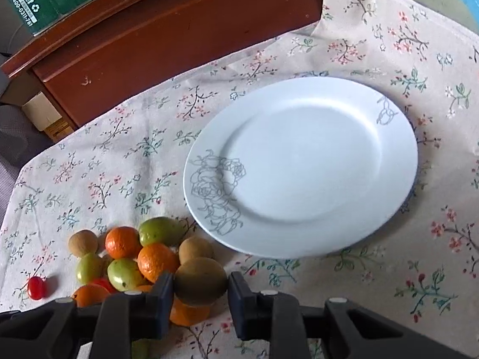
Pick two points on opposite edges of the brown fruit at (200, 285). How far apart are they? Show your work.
Actual span ≈ 2.2 cm
Edges: (200, 257), (200, 306)
Span in pixels = 306 − 257 = 49 px
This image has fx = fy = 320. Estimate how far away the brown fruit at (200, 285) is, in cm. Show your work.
Distance from the camera = focal length × actual span / span in pixels = 320 × 2.2 / 49 = 14.4 cm
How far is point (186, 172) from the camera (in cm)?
28.9
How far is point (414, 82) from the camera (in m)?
0.246
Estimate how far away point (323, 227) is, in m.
0.207
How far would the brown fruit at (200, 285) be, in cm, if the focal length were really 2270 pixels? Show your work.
Distance from the camera = focal length × actual span / span in pixels = 2270 × 2.2 / 49 = 101.9 cm
